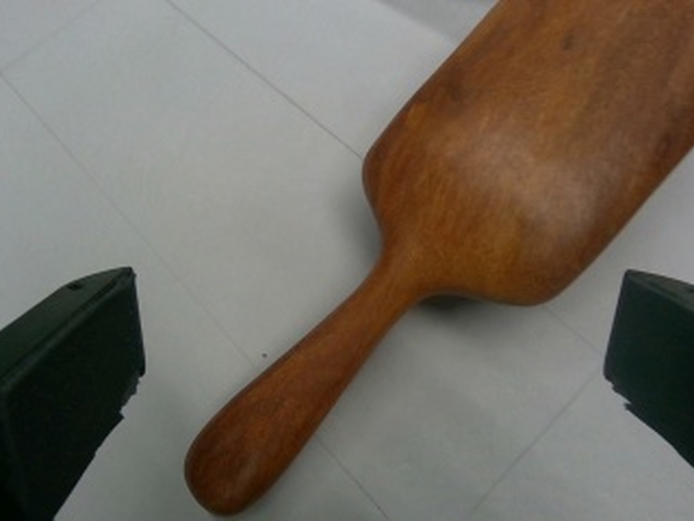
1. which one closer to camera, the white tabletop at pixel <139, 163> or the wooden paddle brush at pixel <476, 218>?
the wooden paddle brush
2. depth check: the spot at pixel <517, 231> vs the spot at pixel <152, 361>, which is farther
the spot at pixel <152, 361>
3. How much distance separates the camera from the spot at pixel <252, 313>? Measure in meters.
0.186 metres
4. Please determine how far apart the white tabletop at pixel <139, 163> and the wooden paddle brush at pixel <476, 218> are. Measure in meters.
0.155 metres
